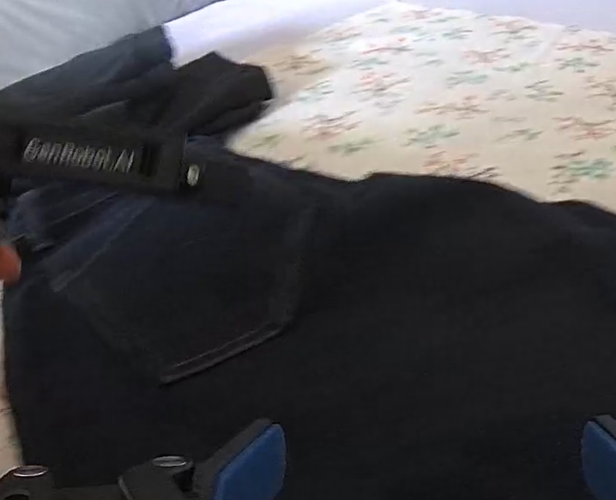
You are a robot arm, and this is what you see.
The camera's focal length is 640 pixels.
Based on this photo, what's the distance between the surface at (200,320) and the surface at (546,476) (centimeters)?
About 18 cm.
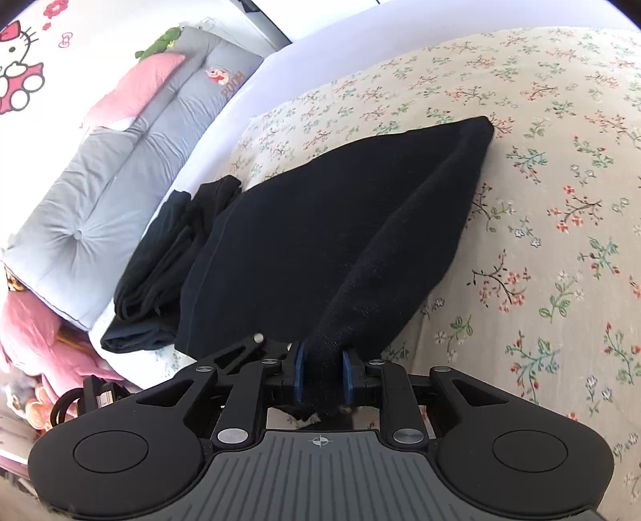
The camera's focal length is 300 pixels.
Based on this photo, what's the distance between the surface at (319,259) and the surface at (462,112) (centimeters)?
About 27 cm.
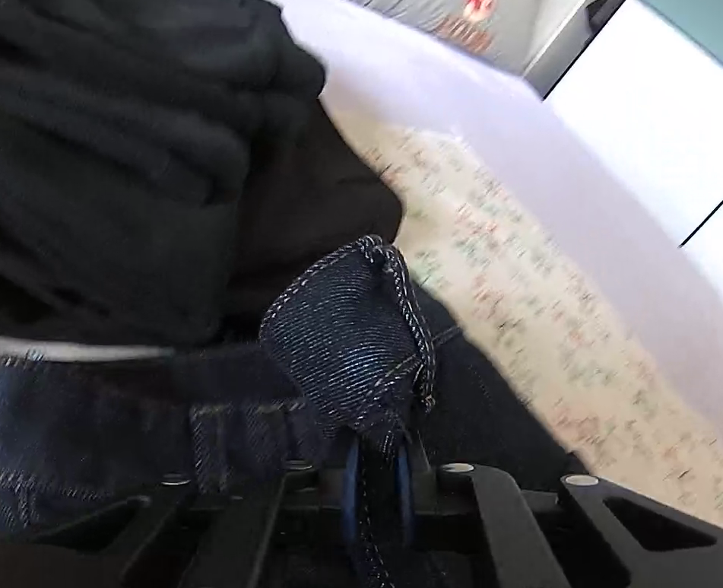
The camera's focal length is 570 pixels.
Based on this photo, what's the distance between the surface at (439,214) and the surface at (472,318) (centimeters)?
About 12 cm.
